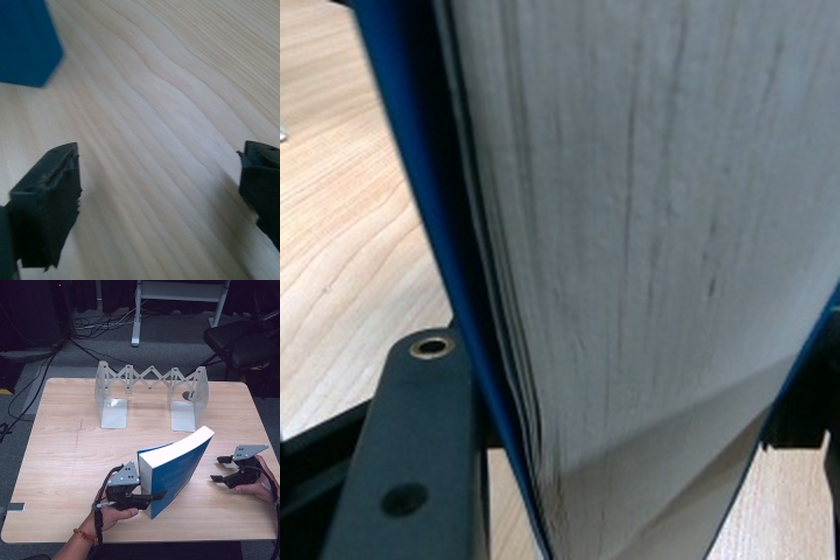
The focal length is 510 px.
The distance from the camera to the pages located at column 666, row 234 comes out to 5.3 centimeters.
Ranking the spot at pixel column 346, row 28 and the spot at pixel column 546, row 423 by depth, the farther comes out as the spot at pixel column 346, row 28.
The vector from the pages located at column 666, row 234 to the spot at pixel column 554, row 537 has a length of 6.2 centimeters.
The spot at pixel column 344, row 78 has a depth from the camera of 41.4 centimeters.
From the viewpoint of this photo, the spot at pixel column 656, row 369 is 6.6 centimeters away.
